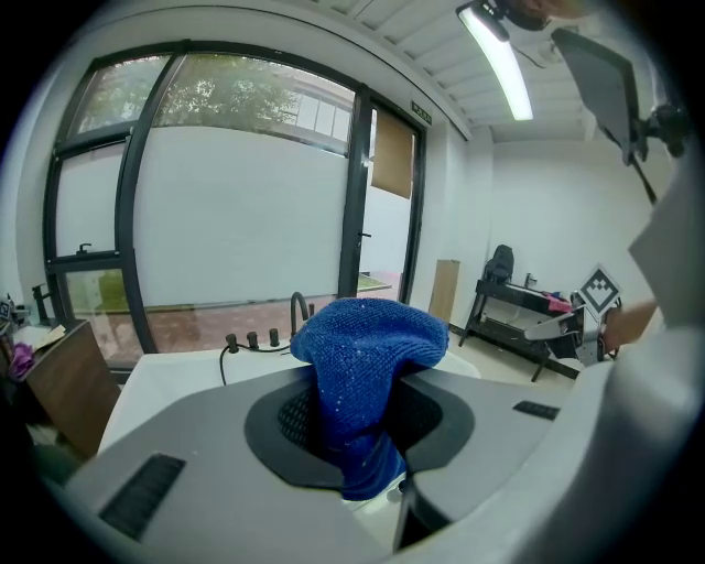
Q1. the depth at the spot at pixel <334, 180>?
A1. around 116.5 cm

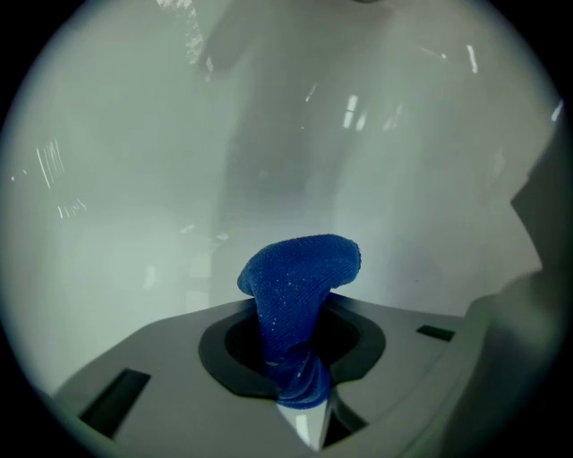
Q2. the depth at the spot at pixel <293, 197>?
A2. around 20.6 cm

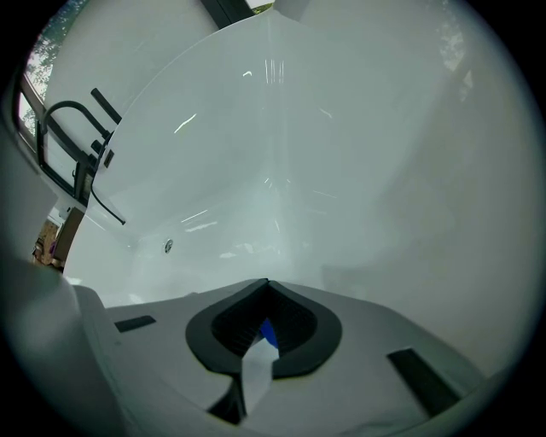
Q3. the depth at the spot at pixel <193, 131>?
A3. around 27.8 cm

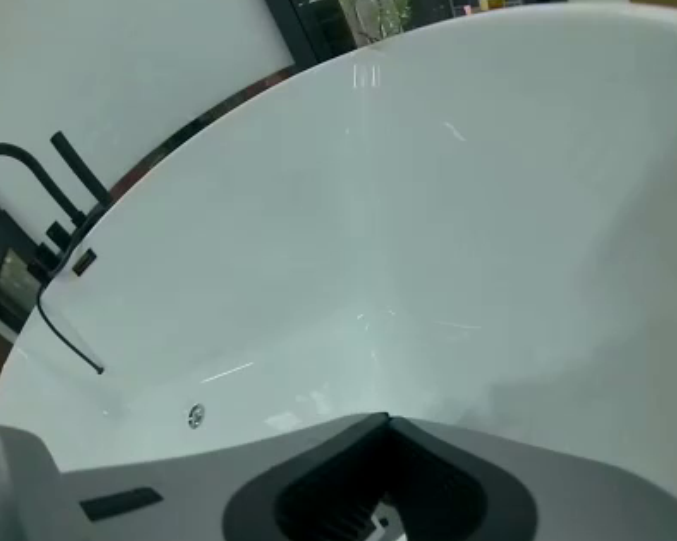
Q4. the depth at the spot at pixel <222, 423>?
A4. around 57.8 cm

